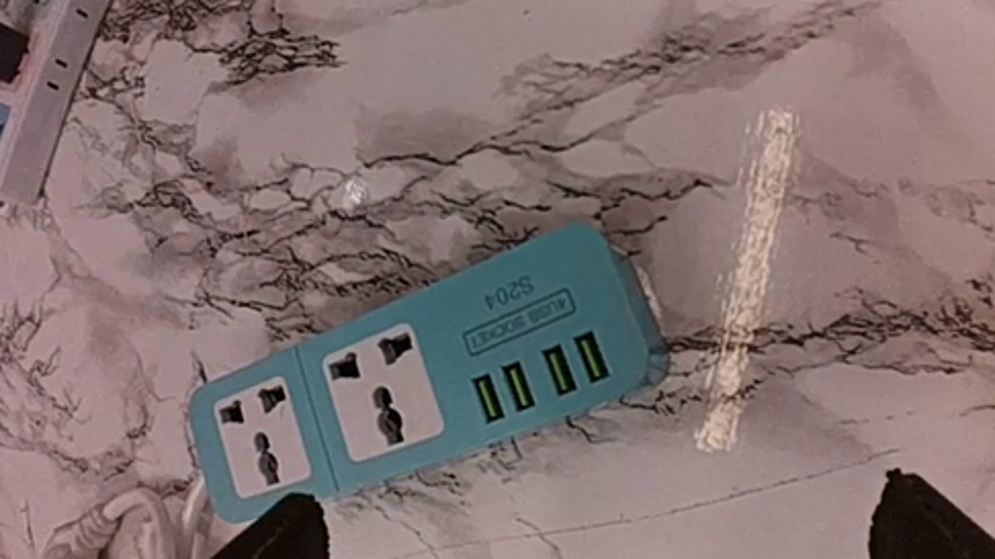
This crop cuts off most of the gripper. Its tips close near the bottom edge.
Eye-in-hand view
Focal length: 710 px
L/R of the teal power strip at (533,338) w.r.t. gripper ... Left
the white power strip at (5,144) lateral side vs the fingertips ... Left
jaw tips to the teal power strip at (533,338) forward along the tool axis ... 8.8 cm
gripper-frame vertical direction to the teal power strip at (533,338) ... Down
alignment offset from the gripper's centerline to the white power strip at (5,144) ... 31.1 cm to the left, 2.2 cm down
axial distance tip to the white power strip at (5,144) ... 20.8 cm
